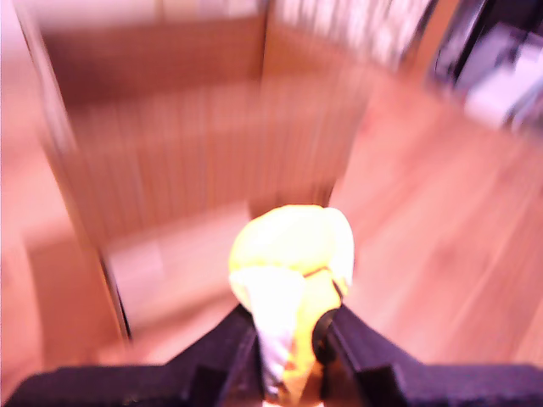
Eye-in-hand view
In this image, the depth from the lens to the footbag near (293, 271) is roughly 9.8 centimeters.
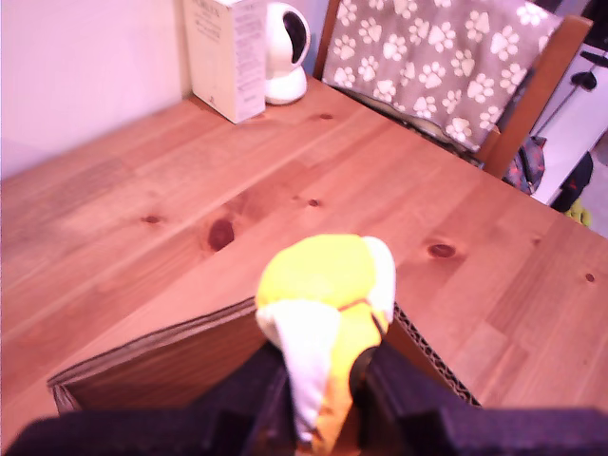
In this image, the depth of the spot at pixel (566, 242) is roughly 48.5 centimeters.
